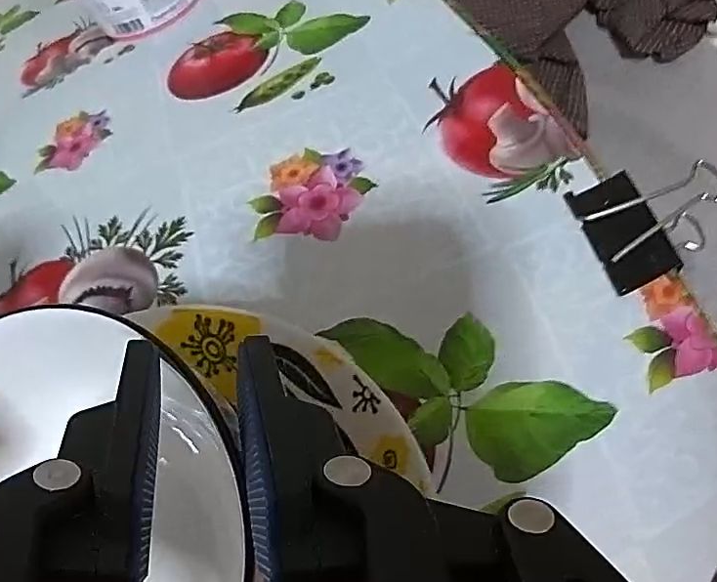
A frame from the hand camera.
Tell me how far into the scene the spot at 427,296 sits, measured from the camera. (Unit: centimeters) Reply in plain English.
Along the camera's viewing axis, the spot at 427,296 is 23.8 centimeters out.
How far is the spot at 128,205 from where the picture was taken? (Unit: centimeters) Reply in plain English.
From the viewpoint of this photo, the spot at 128,205 is 30.1 centimeters away.
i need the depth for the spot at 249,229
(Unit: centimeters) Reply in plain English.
Relative to the camera, the spot at 249,229 sits at a depth of 27.4 centimeters.
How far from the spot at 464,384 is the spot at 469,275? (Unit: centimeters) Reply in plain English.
The real-world distance between the spot at 469,275 and the spot at 464,384 is approximately 4.5 centimeters.
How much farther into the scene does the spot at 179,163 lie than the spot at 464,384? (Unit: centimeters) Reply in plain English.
The camera's distance to the spot at 179,163 is greater than its distance to the spot at 464,384 by 9.1 centimeters.
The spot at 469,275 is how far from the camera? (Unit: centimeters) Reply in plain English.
In this image, the depth of the spot at 469,275 is roughly 23.9 centimeters.
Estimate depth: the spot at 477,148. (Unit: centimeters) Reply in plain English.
As far as I can tell, the spot at 477,148 is 27.0 centimeters from the camera.
